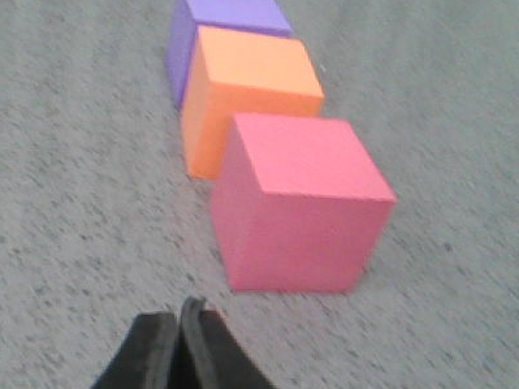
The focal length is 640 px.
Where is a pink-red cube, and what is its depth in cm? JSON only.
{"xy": [302, 199], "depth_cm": 26.1}
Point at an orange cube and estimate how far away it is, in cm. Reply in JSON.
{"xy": [245, 72], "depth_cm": 32.6}
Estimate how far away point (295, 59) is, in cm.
34.7
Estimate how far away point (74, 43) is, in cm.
45.0
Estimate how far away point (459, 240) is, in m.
0.351
